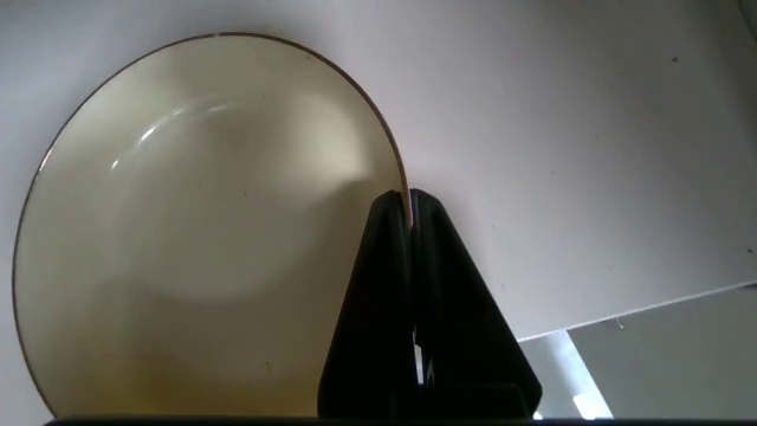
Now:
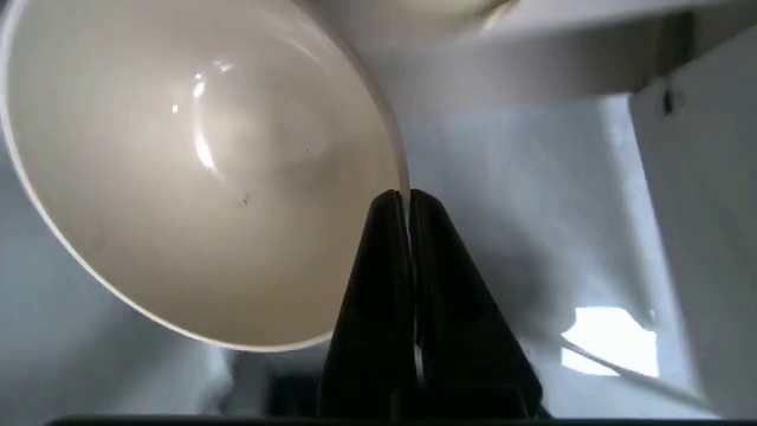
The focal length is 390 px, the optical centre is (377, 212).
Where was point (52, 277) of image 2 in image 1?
out of view
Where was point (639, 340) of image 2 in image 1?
out of view
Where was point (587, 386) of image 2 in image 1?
out of view
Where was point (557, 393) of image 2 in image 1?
out of view
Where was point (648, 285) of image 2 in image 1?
out of view
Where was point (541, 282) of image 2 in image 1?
out of view
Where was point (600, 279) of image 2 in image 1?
out of view
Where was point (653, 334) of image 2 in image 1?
out of view
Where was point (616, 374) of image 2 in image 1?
out of view
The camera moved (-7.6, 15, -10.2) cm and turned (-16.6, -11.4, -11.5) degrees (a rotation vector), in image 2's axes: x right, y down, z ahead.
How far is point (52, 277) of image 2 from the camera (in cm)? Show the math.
Match in image 1: out of view, so can't triangulate
Depth ≈ 60.9 cm
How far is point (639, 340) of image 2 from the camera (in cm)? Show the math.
Match in image 1: out of view, so can't triangulate
Depth ≈ 63.9 cm
